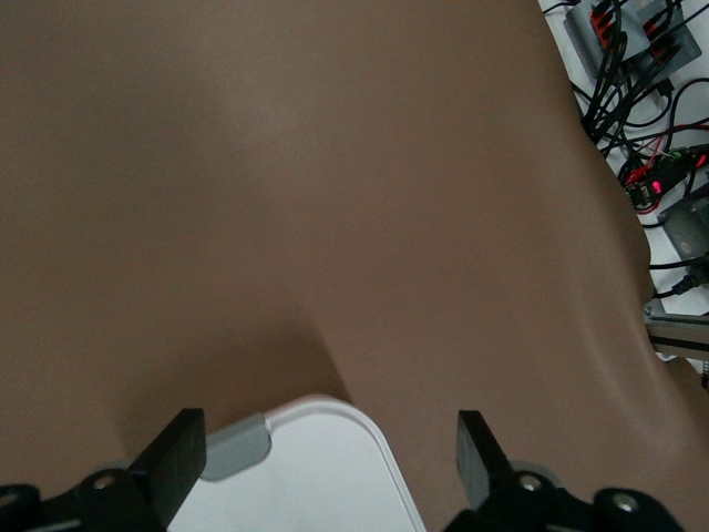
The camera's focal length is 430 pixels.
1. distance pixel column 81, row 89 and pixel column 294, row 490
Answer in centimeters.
about 49.7cm
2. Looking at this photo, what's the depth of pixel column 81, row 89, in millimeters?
about 495mm
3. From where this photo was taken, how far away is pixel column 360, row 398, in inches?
about 20.3in
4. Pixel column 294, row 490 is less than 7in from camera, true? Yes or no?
no
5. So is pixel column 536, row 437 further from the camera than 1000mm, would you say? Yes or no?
no
